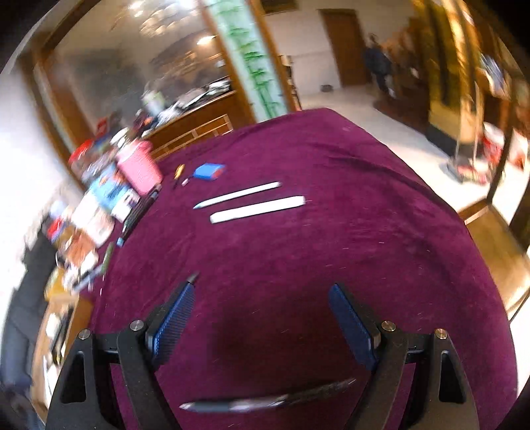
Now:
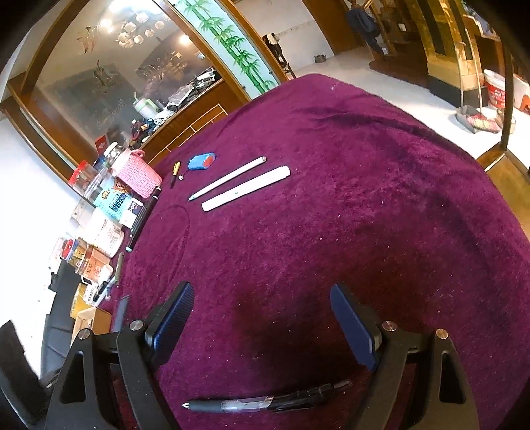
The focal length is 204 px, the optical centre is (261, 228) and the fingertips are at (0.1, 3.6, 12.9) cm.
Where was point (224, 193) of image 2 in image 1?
[234, 208]
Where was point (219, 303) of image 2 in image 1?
[227, 310]
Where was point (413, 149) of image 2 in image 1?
[410, 201]
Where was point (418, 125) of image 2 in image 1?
[418, 181]
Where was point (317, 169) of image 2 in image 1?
[328, 204]
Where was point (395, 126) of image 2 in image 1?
[398, 178]
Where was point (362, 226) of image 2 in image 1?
[363, 259]
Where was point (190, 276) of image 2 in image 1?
[195, 281]
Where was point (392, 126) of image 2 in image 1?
[396, 178]
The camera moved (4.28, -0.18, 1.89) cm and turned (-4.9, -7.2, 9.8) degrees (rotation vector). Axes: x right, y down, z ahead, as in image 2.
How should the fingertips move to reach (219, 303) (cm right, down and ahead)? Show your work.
Match in image 1: (227, 310)
Lens distortion: small
Corrected for the turn = (227, 310) rotated by (4.9, 7.2, -9.8) degrees = (266, 292)
Disparity in x = 266 − 219 = 47 px
Pixels from centre = 266 − 261 = 5 px
Depth = (focal length × move right − pixels from centre × move ahead) ÷ disparity = (204 × 4.28 − 5 × 1.89) ÷ 47 = (873.12 − 9.45) ÷ 47 = 863.67 ÷ 47 = 18.4 cm
Right of the camera ≈ -4.1 cm
Down from the camera ≈ 7.2 cm
From the fingertips = (right, down, depth) − fingertips = (-4.1, 7.2, 18.4) − (0.1, 3.6, 12.9) = (-4.2, 3.6, 5.5) cm
Would closing now pinch that exact spot? no
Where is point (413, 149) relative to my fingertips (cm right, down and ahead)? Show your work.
Match in image 1: (410, 201)
Lens distortion: large, but it mostly cancels out here
Corrected for the turn = (410, 201) rotated by (4.9, 7.2, -9.8) degrees = (448, 148)
Disparity in x = 448 − 413 = 35 px
Pixels from centre = 448 − 261 = 187 px
Depth = (focal length × move right − pixels from centre × move ahead) ÷ disparity = (204 × 4.28 − 187 × 1.89) ÷ 35 = (873.12 − 353.43) ÷ 35 = 519.69 ÷ 35 = 14.8 cm
Right of the camera ≈ 14.9 cm
Down from the camera ≈ -7.8 cm
From the fingertips = (right, down, depth) − fingertips = (14.9, -7.8, 14.8) − (0.1, 3.6, 12.9) = (14.8, -11.4, 1.9) cm
Would closing now pinch that exact spot? no
